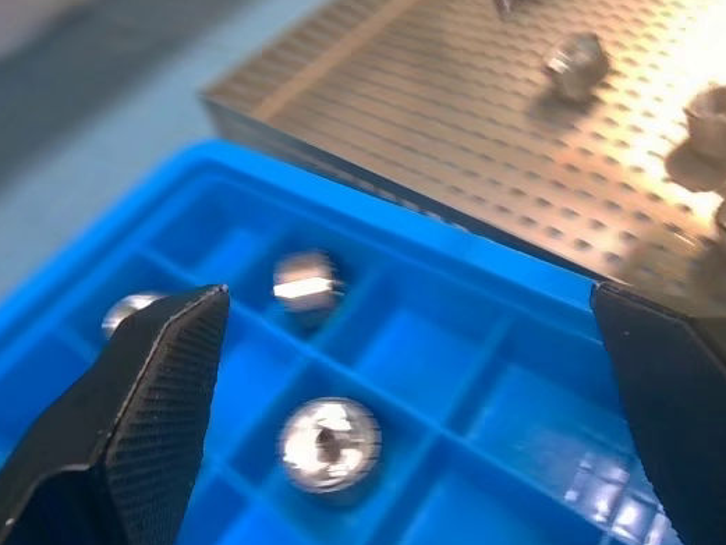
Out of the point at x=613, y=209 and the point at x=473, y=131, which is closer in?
point at x=613, y=209

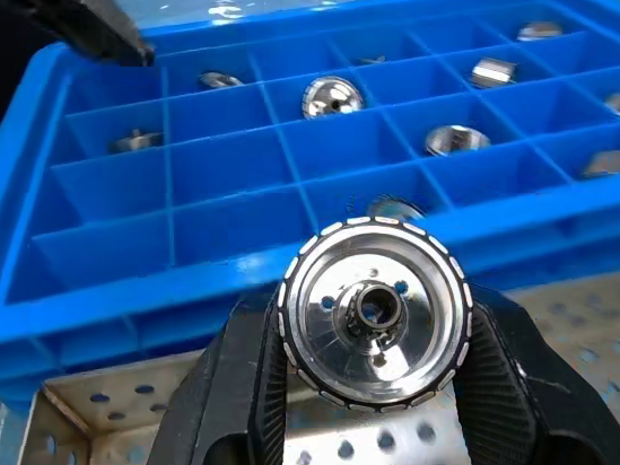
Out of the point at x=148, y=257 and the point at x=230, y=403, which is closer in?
point at x=230, y=403

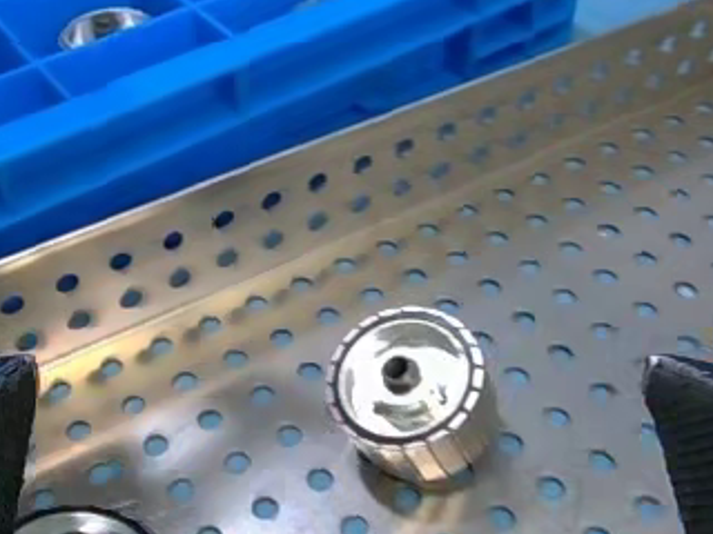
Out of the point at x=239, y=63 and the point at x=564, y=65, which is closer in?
point at x=239, y=63

